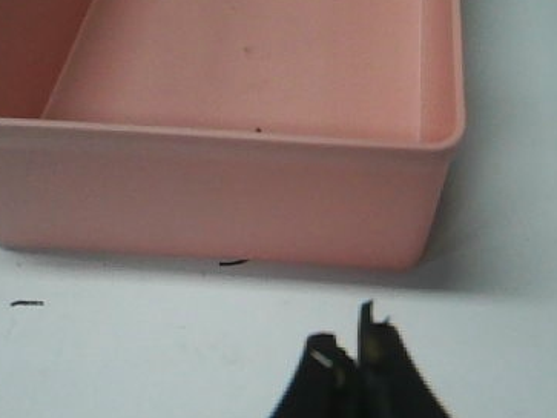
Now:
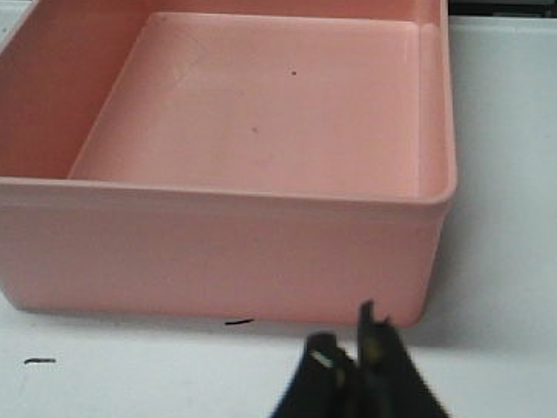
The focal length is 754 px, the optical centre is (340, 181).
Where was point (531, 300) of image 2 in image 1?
[537, 239]
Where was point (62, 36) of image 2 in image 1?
out of view
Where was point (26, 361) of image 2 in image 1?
[13, 304]
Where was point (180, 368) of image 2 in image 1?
[173, 311]
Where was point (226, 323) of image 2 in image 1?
[220, 263]
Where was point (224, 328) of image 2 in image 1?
[219, 268]
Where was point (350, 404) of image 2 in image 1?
on the gripper
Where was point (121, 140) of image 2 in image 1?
[104, 60]
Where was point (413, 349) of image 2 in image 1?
[414, 291]
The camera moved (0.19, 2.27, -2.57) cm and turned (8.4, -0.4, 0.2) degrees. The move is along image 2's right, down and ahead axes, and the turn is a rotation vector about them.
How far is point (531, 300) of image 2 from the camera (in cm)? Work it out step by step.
In image 1: (537, 239)
Lens distortion: small
Without the rotation = (537, 239) rotated by (-8.4, 0.4, -0.2) degrees = (548, 352)
Disparity in y = 352 - 300 = 52 px
Pixels from centre = 352 - 181 = 171 px
Depth = (focal length · move down - pixels from centre · move ahead) / disparity = (754 · 2.27 - 171 · (-2.57)) / 52 = (1711.58 - (-439.47)) / 52 = 2151.05 / 52 = 41.4 cm
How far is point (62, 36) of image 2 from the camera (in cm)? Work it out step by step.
In image 1: out of view, so can't triangulate
Estimated depth ≈ 46.6 cm
